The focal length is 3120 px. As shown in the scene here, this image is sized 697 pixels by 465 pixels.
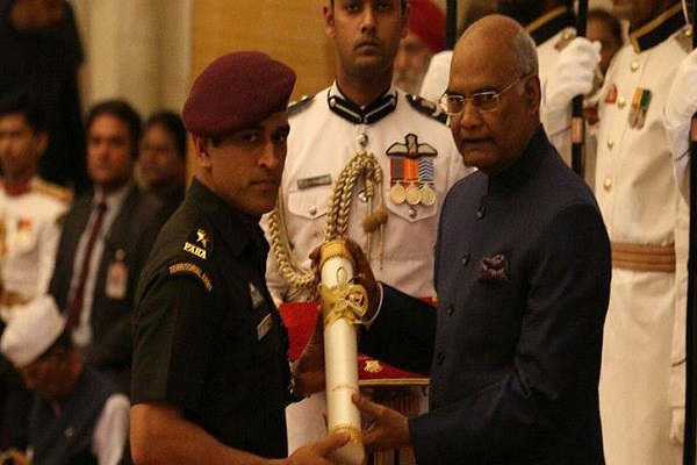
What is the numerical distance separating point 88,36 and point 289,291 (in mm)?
8080

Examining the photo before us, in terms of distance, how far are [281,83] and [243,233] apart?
0.97ft

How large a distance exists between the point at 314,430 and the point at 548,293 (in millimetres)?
1679

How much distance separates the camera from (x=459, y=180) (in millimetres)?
6907

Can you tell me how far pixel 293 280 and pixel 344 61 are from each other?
547 mm

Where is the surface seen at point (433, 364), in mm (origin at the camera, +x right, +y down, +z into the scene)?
(177, 273, 6476)

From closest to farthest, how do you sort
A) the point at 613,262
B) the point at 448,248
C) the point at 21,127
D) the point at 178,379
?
the point at 178,379, the point at 448,248, the point at 613,262, the point at 21,127

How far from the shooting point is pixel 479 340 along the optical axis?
6.16m

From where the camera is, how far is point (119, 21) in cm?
1540

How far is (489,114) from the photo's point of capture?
614 centimetres

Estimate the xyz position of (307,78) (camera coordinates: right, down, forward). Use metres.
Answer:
(-0.13, -0.49, 9.98)

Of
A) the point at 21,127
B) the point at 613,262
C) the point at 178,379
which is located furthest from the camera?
the point at 21,127

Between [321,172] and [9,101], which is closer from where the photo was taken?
[321,172]

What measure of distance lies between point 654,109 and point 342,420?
3.21 m

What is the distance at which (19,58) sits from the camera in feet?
46.0

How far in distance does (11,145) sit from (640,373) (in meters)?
4.72

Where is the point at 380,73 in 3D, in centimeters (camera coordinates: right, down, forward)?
(8, -38, 755)

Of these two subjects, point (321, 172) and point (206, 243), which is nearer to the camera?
point (206, 243)

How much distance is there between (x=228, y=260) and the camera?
5.84 m

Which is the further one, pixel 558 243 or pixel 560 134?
pixel 560 134

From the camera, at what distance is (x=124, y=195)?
1195 centimetres

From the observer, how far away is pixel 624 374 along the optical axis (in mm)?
9076

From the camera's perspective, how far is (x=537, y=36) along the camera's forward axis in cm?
1015
